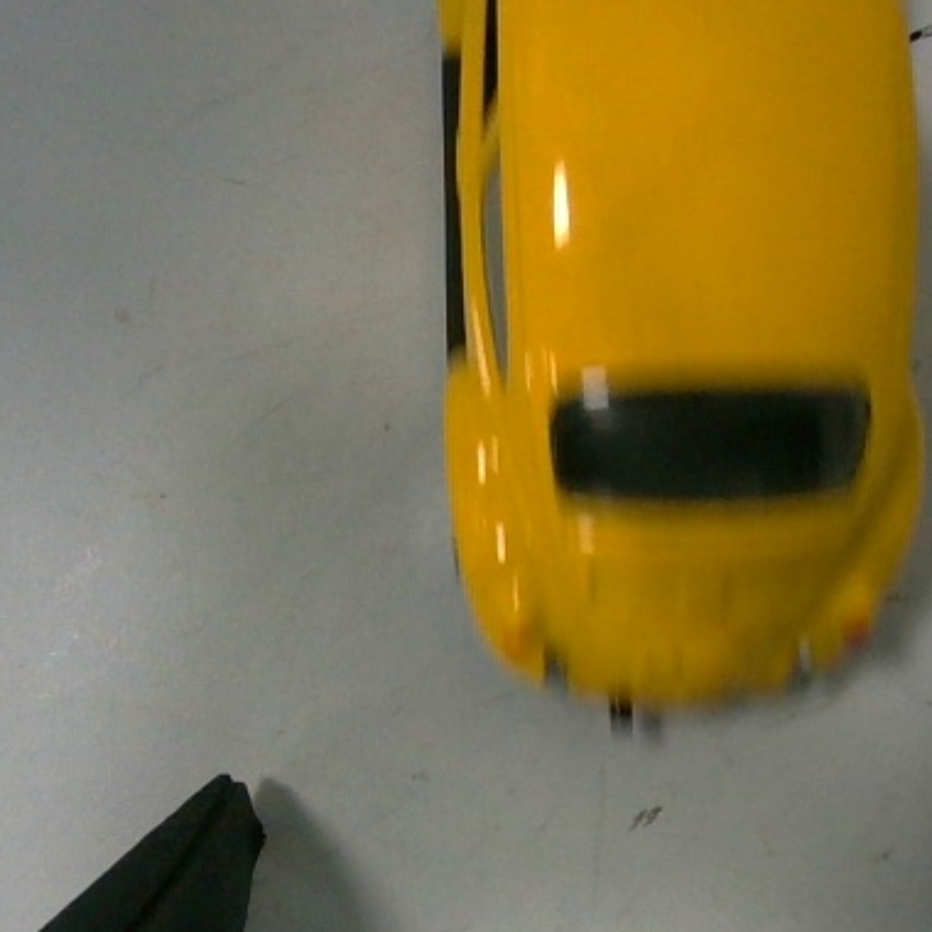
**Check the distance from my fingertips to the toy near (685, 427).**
1.6 inches

